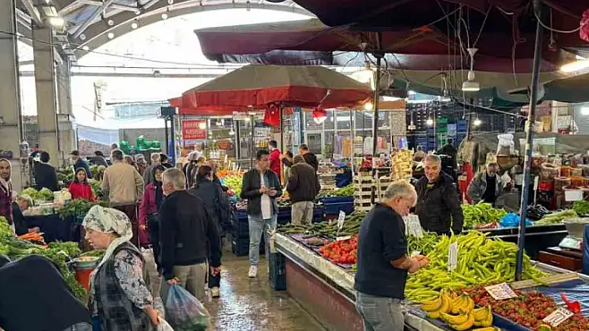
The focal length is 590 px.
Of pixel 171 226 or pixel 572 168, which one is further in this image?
pixel 572 168

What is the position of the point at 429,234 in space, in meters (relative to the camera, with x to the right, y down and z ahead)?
(1.40, 0.72, 6.22)

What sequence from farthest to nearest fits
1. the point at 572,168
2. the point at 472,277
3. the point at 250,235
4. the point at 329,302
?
the point at 572,168 → the point at 250,235 → the point at 329,302 → the point at 472,277

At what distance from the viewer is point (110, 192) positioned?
10395mm

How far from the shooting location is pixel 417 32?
6734 millimetres

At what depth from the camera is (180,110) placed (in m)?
13.3

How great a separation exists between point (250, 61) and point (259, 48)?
0.78m

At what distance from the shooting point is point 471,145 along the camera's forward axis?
12883mm

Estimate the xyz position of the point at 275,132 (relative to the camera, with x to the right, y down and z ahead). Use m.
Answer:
(-0.59, -0.98, 17.85)

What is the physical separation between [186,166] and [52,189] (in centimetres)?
295

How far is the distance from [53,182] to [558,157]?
10.3 m

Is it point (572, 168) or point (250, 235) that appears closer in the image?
point (250, 235)

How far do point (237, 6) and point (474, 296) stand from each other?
2616 cm

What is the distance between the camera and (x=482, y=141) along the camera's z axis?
14242mm

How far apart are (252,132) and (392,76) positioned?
803cm

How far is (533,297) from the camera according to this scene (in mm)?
4420

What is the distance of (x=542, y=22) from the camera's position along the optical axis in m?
4.51

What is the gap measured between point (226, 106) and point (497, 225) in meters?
4.89

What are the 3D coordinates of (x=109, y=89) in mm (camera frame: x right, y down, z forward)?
(-13160, -5439, 41923)

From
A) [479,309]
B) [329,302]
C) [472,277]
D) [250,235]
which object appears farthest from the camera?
[250,235]

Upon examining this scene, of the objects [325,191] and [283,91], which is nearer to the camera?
[283,91]

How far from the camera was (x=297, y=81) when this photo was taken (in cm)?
997

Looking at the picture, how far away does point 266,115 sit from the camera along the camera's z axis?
1170 centimetres
